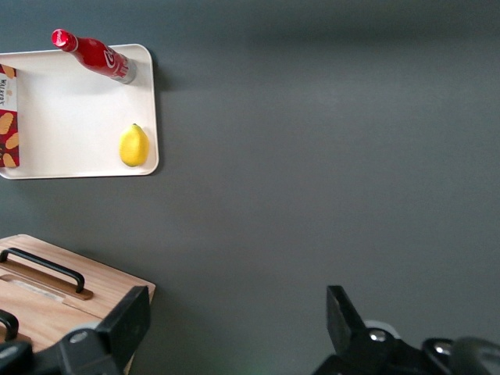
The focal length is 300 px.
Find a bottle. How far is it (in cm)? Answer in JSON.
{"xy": [98, 55], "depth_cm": 50.1}
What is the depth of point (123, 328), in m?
0.116
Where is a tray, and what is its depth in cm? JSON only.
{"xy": [63, 117], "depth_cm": 64.8}
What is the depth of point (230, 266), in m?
0.648
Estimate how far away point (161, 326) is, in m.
0.679
